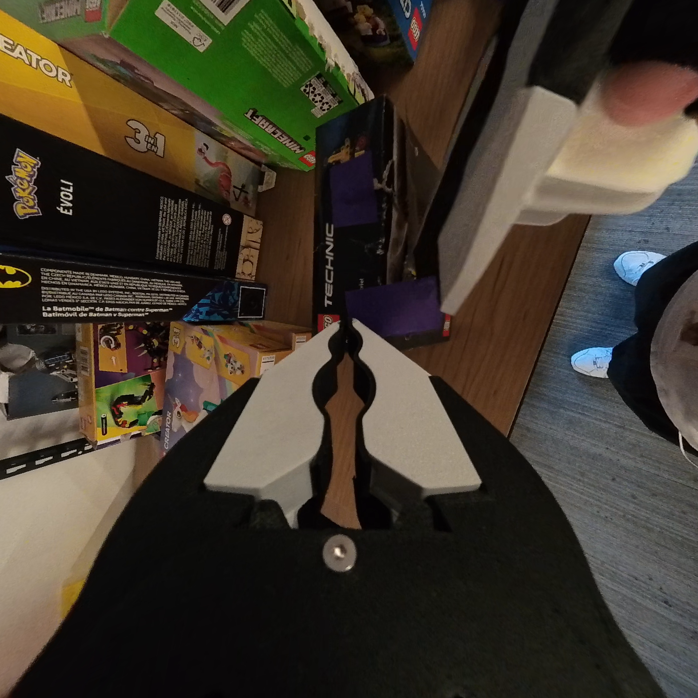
(1) What depth would a depth sensor at the camera report for the black box at (351,226)? In cm, please.
Solution: 15.0 centimetres.
(2) Of the two, the spot at (43,325) and the spot at (444,496), which is closest to the camera?
Solution: The spot at (444,496).
(3) What's the distance from my viewpoint to the spot at (522,419)? In cm, please.
Solution: 128.2 centimetres.
(4) Estimate the camera's range to the spot at (331,58). In cm, please.
Solution: 21.1 centimetres.
(5) Are the camera and the spot at (300,374) separated by more than 14 centimetres? Answer yes or no.
Solution: No.
(6) Is the distance from the camera to the spot at (43,216) smaller than the distance from the camera to the spot at (676,660)? Answer yes or no.
Solution: Yes.
